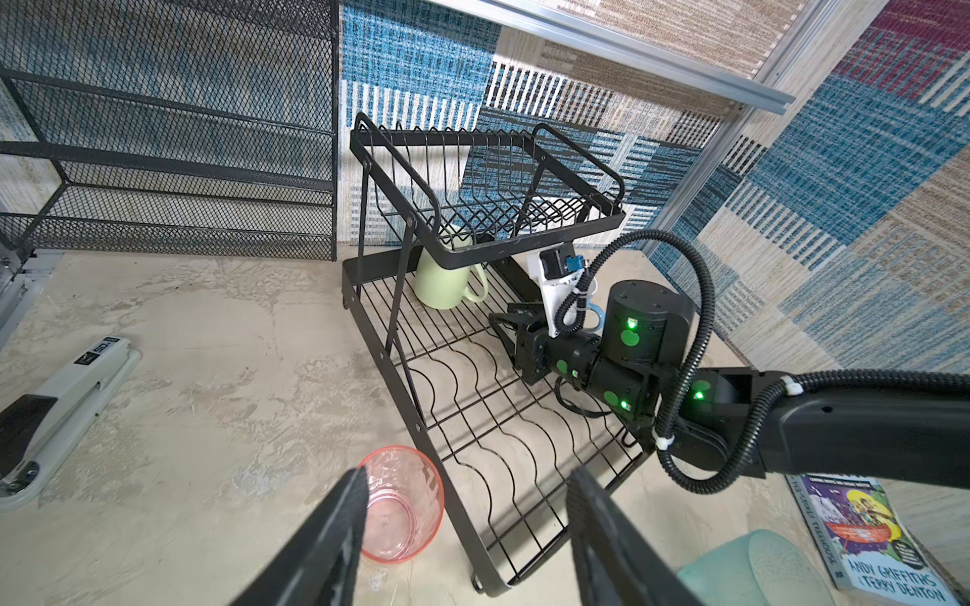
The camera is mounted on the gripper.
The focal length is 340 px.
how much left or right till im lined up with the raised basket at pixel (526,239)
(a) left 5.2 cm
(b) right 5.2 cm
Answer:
b
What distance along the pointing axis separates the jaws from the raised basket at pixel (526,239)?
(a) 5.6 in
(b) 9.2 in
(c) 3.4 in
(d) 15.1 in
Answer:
b
